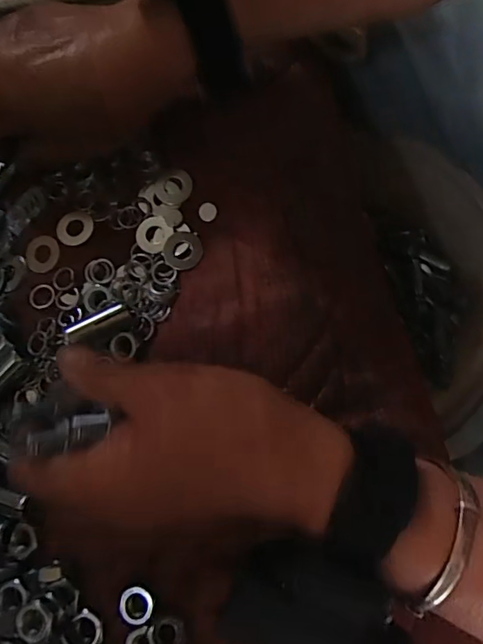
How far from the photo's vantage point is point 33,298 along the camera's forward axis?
0.902 ft

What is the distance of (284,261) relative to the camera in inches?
10.18

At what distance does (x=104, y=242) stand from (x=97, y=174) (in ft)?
0.144

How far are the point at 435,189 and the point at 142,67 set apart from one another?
30.5 centimetres

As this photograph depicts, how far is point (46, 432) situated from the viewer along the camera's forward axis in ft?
0.616

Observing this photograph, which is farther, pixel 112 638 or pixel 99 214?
pixel 99 214

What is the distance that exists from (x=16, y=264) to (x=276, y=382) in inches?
6.50

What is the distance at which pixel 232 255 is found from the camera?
0.261 meters

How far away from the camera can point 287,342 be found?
250mm

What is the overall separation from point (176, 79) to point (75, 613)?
10.01 inches

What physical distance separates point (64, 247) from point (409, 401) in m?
0.219

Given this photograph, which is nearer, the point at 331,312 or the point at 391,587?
the point at 391,587

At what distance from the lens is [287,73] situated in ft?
0.957

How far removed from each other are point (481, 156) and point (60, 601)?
379 mm

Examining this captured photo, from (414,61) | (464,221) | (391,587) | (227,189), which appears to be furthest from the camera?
(464,221)

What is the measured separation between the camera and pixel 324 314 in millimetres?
261

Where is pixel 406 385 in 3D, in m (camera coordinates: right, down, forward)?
(0.101, 0.039, 0.299)

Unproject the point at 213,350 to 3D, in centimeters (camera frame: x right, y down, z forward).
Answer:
(-1.4, 1.4, 24.7)

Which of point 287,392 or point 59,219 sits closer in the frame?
point 287,392

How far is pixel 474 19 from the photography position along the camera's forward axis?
30.7cm

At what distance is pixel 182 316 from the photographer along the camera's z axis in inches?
10.13

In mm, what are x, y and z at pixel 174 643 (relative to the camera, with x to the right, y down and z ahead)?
(-29, 140, 221)

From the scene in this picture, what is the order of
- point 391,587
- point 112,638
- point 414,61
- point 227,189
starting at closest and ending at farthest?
1. point 391,587
2. point 112,638
3. point 227,189
4. point 414,61
